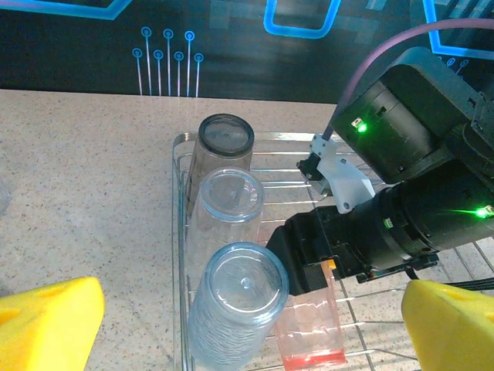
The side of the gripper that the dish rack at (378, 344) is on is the right.
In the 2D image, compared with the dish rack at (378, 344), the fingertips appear higher.
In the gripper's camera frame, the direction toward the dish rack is down.
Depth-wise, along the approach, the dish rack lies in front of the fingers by 175 mm.
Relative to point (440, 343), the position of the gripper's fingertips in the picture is higher.
